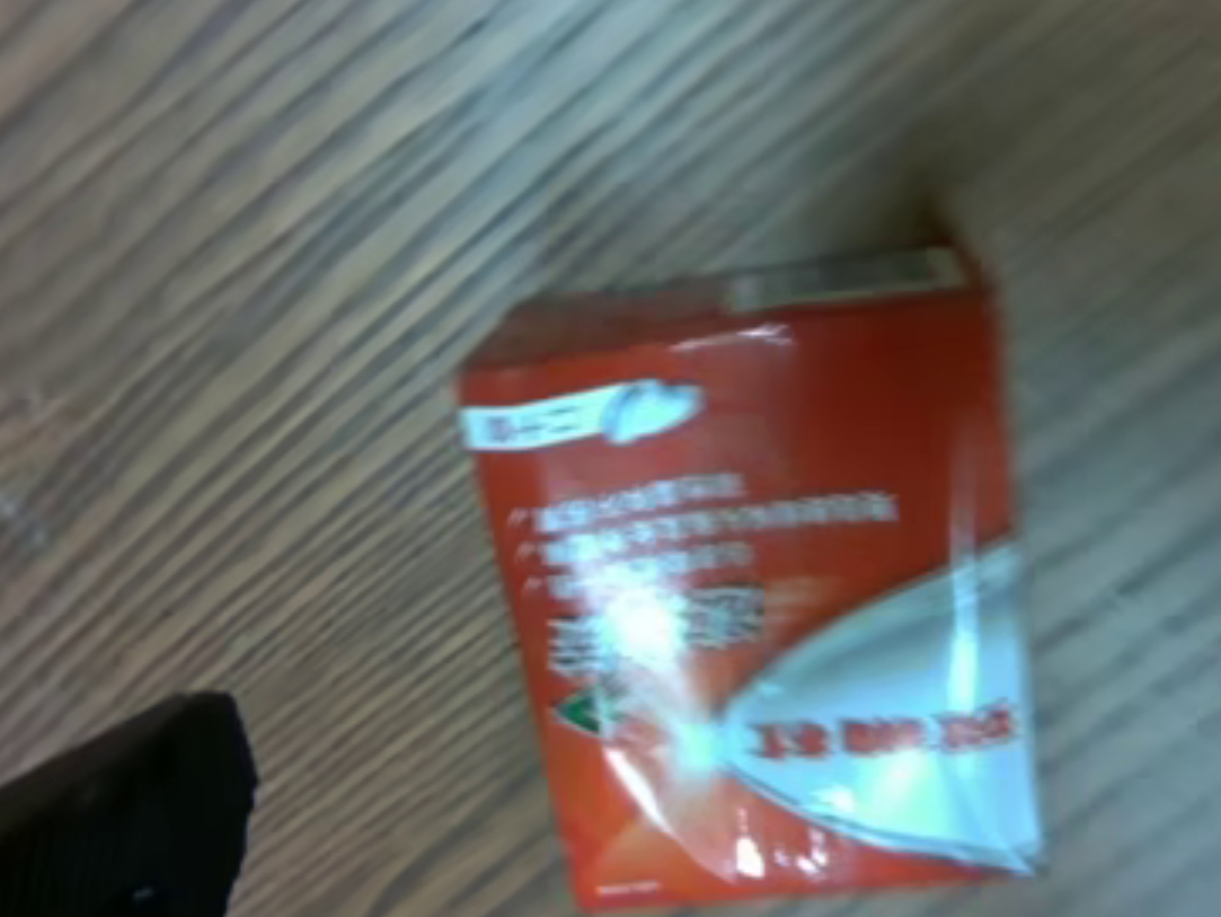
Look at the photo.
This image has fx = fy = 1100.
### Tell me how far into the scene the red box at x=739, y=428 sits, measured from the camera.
5.6 inches

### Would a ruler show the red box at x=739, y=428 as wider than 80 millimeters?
no

